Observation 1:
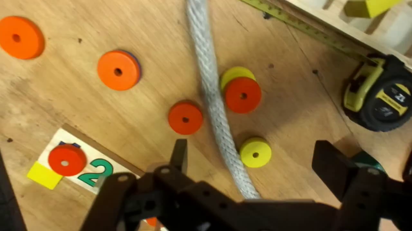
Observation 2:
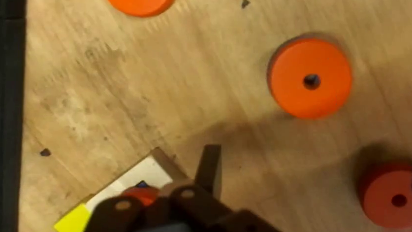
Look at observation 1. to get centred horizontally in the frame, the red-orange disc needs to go right.
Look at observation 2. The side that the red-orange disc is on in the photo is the right.
